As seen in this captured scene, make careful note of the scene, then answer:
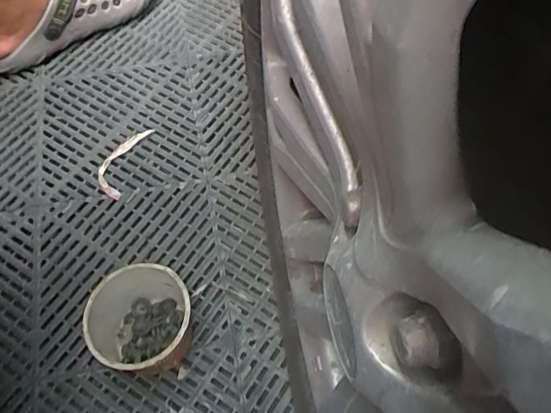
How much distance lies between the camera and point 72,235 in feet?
1.914

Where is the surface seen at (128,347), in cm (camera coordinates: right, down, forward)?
(-14.8, 14.2, 51.4)

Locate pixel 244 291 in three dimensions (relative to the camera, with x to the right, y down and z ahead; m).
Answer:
(-0.034, 0.092, 0.556)

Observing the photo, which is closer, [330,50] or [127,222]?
[330,50]

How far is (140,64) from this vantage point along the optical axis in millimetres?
697

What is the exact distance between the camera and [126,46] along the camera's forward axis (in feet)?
2.339

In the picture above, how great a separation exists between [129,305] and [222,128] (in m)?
0.253

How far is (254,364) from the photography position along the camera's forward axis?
0.525 meters

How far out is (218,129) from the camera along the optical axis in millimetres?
648

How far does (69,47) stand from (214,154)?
271mm

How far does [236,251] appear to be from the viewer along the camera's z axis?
1.885 ft

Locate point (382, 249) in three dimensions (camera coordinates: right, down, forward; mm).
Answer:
(42, 17, 200)

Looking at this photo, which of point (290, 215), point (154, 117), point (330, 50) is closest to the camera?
point (330, 50)

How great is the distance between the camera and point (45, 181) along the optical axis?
0.607 meters

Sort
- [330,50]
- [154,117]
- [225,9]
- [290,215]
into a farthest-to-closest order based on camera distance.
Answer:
[225,9] → [154,117] → [290,215] → [330,50]

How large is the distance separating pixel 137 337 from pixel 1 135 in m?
0.327

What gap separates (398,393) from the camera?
20.3 centimetres

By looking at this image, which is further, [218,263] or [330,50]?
[218,263]

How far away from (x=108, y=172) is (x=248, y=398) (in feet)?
1.015

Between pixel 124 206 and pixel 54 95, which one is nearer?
pixel 124 206

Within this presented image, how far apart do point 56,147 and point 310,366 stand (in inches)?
16.43

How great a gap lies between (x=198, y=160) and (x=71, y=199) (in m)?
0.155

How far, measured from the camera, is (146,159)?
62.5cm
